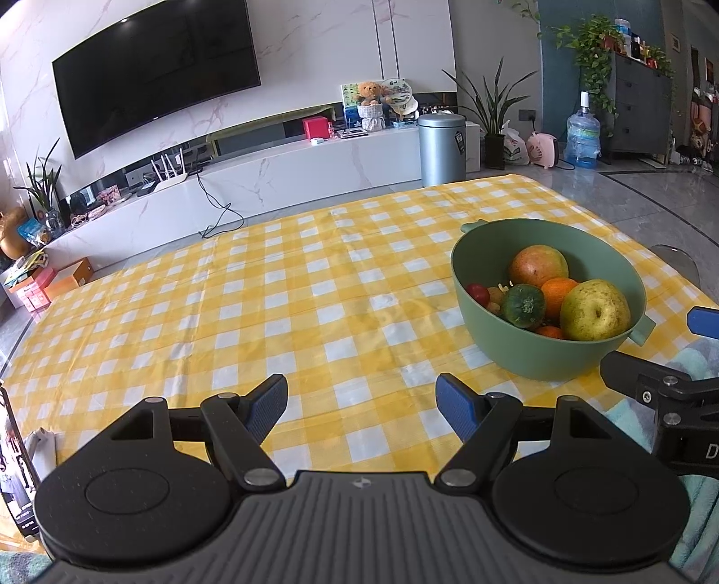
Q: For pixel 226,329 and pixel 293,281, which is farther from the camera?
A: pixel 293,281
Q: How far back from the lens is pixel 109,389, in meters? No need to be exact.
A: about 0.32 metres
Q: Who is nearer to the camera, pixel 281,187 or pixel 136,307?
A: pixel 136,307
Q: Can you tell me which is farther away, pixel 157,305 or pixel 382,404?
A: pixel 157,305
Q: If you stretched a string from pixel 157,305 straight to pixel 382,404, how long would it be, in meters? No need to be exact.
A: about 0.38 metres
